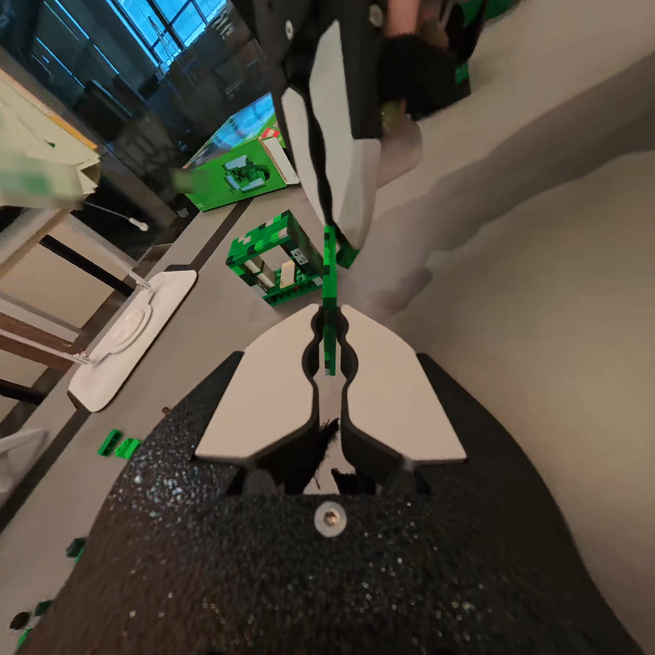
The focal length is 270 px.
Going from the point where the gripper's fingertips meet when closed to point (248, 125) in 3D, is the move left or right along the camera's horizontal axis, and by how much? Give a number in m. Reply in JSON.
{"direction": "left", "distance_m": 0.129}

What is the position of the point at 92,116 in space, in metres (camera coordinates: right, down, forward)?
(-3.164, -2.847, 3.702)

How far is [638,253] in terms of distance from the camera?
5.78 inches

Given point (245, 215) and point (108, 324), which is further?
point (108, 324)

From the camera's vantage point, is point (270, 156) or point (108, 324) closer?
point (270, 156)

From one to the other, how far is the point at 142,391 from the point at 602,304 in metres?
0.405

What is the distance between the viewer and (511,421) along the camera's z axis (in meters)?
0.134

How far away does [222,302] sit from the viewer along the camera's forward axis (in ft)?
1.103

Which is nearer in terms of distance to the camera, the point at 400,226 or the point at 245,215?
the point at 400,226

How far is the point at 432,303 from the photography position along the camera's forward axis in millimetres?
192

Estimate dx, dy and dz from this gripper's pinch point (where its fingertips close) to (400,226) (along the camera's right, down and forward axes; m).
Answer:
(0.067, -0.083, 0.108)

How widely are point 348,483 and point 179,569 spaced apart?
128mm

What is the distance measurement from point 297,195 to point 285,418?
0.389m

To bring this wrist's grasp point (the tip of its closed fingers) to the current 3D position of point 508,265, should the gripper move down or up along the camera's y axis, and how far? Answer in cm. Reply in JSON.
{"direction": "up", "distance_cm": 3.1}

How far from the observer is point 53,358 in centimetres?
187.0

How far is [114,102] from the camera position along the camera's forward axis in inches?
149.47

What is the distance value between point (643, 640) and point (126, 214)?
4.360 metres

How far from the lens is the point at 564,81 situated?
249 mm

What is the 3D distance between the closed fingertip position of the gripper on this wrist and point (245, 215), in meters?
0.381

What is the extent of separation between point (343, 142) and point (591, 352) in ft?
0.510

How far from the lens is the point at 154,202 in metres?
3.360

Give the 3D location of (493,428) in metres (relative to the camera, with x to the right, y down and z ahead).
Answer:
(0.042, 0.026, 0.070)

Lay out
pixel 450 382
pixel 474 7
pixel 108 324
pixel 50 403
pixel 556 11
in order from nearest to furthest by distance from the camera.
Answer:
pixel 450 382, pixel 474 7, pixel 556 11, pixel 50 403, pixel 108 324

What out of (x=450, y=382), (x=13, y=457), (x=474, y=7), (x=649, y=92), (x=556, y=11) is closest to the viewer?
(x=450, y=382)

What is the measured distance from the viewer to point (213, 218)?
1.730 feet

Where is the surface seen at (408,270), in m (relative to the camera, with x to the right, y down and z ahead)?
(0.065, -0.046, 0.219)

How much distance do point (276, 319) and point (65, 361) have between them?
7.982 feet
